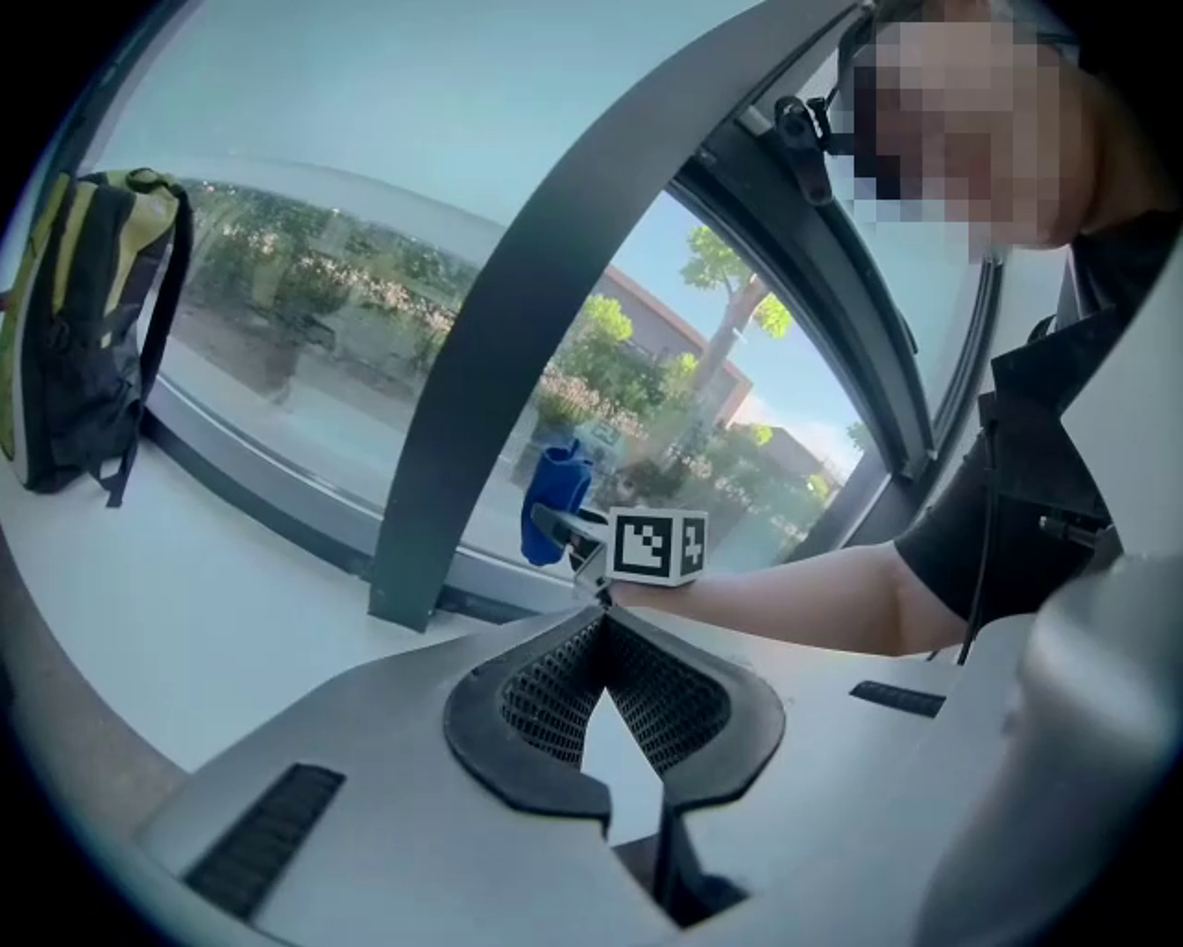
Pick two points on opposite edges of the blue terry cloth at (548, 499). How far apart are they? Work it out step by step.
Physical size ≈ 6.2 cm
Edge pixels: (528, 491), (576, 510)
Size in the image = √((576 - 528)² + (510 - 491)²) = 52 px
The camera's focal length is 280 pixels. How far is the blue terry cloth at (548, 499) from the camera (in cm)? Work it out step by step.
Depth = focal length · physical size / size in the image = 280 · 6.2 / 52 = 33.4 cm
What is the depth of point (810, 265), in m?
0.25
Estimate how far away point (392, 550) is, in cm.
24.1
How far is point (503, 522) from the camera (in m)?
0.41
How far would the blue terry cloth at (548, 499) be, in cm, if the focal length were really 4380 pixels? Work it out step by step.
Depth = focal length · physical size / size in the image = 4380 · 6.2 / 52 = 522.2 cm
